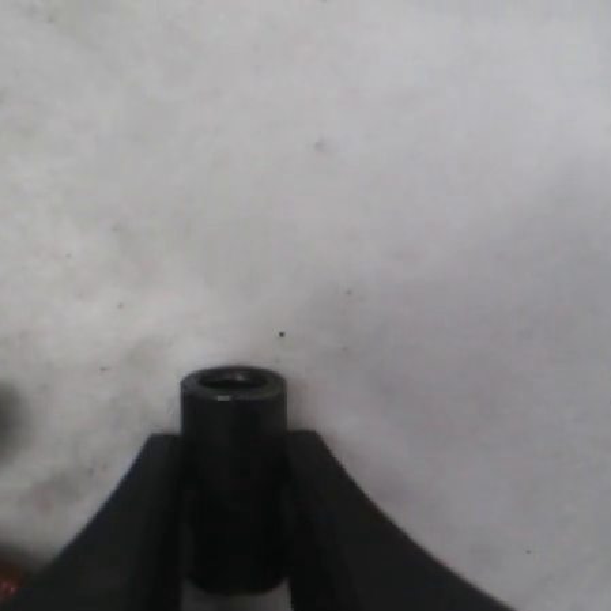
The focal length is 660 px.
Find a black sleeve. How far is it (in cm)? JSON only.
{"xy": [232, 468], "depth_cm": 10.5}
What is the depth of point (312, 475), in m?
0.10
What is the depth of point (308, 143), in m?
0.12
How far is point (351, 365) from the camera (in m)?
0.12
